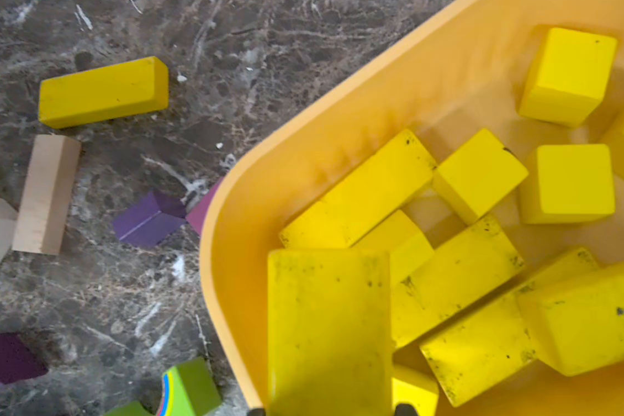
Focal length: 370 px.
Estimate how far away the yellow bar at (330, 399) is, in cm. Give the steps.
True size: about 2.8 cm
Opposite edges: (269, 399), (391, 399)
Apparent size = 391 - 269 = 122 px
Distance = focal length * true size / apparent size = 370 * 2.8 / 122 = 8.5 cm
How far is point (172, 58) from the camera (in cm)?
26.2
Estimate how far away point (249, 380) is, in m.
0.146
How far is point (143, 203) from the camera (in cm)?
21.3
